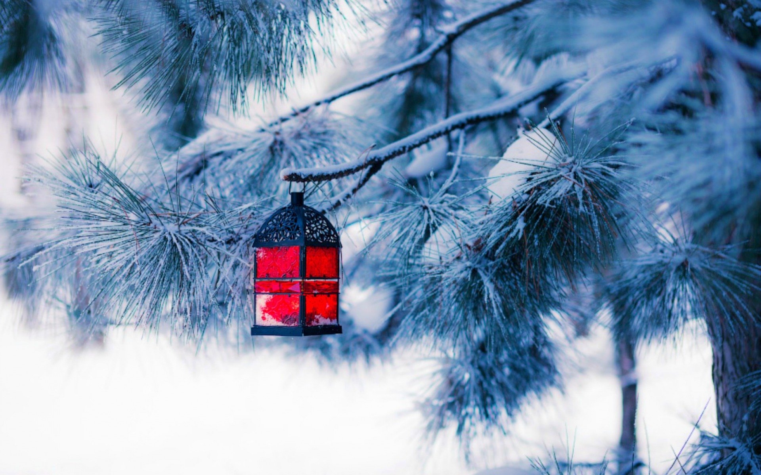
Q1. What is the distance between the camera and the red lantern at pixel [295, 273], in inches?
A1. Roughly 51.8 inches.

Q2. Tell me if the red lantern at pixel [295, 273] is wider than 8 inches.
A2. No.

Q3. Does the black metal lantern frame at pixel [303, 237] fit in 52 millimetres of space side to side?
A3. No.

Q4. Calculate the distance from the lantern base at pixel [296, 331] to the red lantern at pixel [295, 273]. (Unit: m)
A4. Roughly 0.085 metres.

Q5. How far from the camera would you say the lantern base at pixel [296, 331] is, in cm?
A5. Roughly 130.6 centimetres.

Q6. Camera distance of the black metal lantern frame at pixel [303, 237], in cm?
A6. Roughly 130.9 centimetres.

